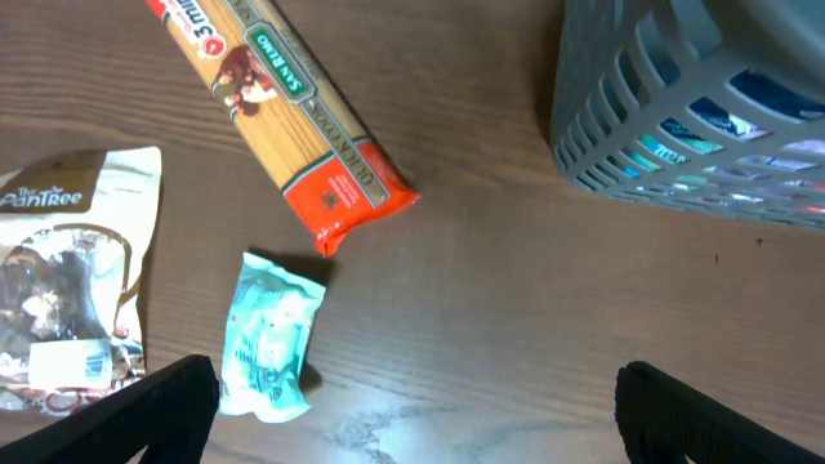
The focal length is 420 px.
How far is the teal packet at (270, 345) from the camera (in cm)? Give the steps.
Physical span ≈ 11.5 cm
Edge pixels: (260, 419), (282, 266)
Span in pixels = √((282 - 260)² + (419 - 266)²) = 155 px
Distance from the camera = focal length · physical span / span in pixels = 420 · 11.5 / 155 = 31.2 cm
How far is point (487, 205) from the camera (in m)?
0.353
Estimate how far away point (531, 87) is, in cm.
36.3
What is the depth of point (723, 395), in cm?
33.3
